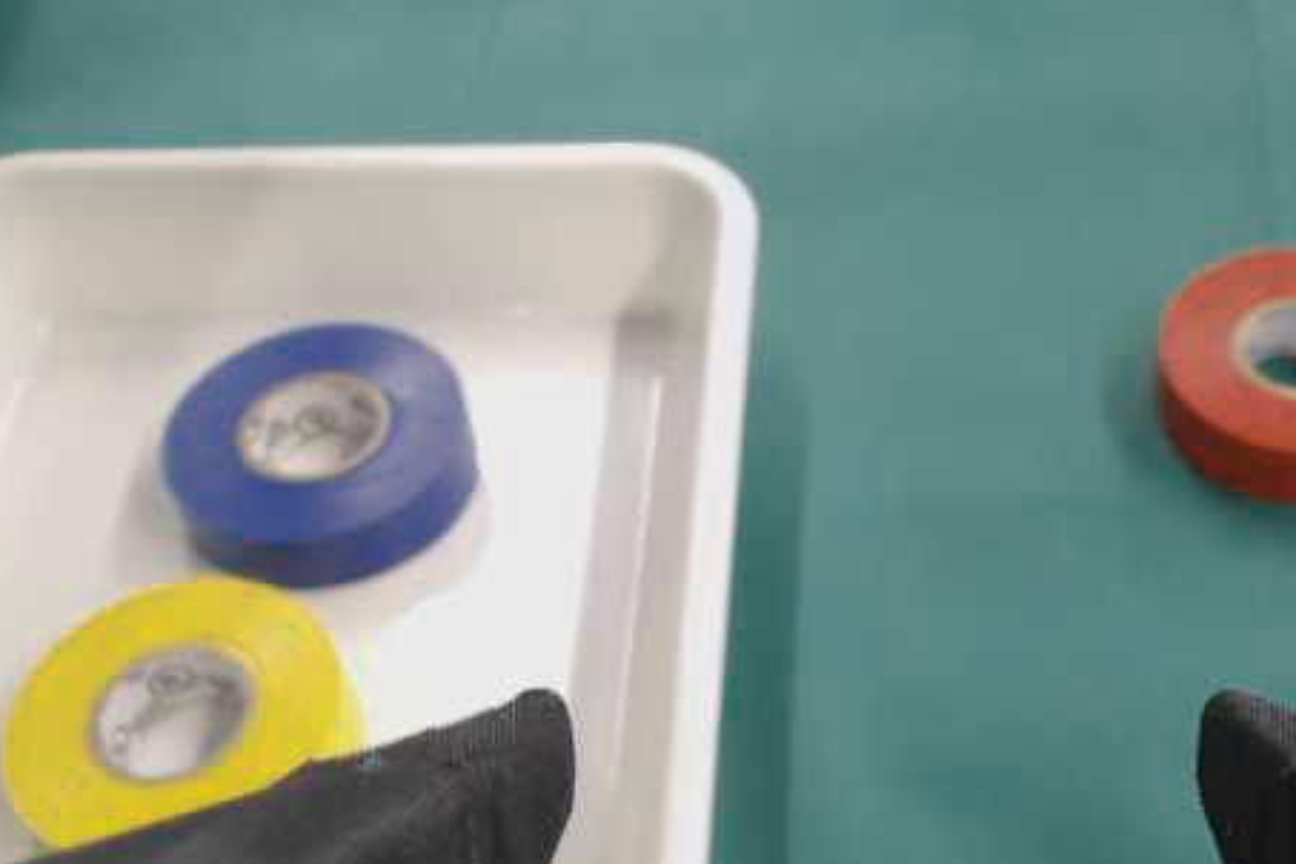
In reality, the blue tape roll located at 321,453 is 7.2 centimetres wide.
